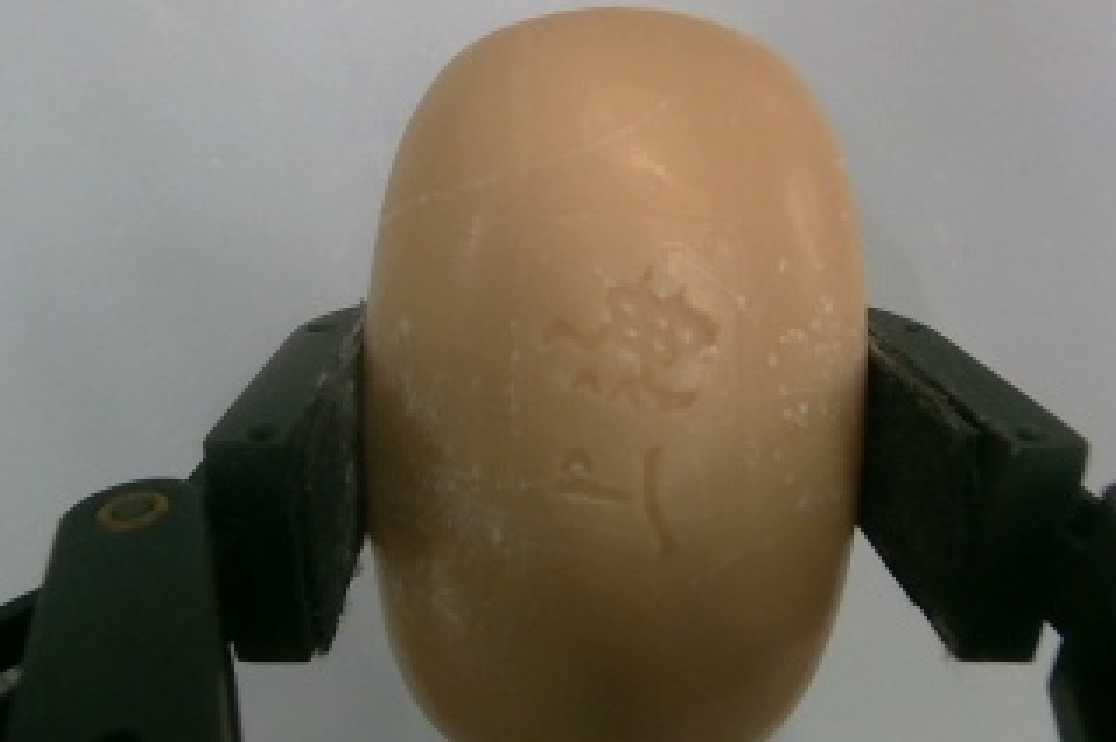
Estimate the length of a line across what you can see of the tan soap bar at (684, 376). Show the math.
Real span ≈ 5.5 cm
Edge pixels: (365, 376), (862, 376)
Apparent span = 862 - 365 = 497 px
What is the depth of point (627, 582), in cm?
7.6
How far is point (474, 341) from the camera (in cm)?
7.7
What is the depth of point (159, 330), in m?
0.140
